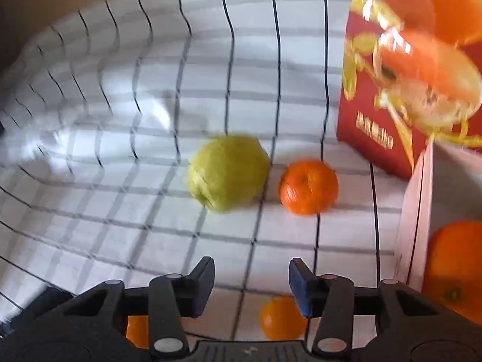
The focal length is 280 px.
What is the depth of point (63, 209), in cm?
25.9
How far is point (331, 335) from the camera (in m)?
0.060
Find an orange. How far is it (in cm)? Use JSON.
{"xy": [308, 188], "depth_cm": 19.3}
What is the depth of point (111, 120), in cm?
26.5
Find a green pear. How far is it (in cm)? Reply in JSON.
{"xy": [227, 173], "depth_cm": 19.1}
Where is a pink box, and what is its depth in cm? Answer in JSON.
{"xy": [455, 183], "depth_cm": 16.2}
